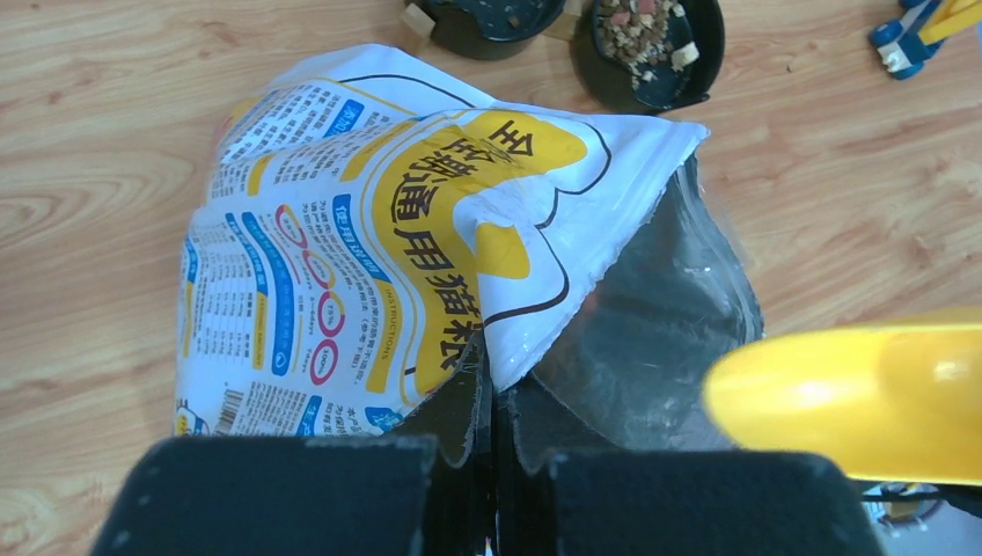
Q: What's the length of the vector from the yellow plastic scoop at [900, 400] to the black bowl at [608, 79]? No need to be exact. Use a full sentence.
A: Between the yellow plastic scoop at [900, 400] and the black bowl at [608, 79], the distance is 31 centimetres.
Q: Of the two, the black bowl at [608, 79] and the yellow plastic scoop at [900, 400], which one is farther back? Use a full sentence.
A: Out of the black bowl at [608, 79] and the yellow plastic scoop at [900, 400], the one further from the camera is the black bowl.
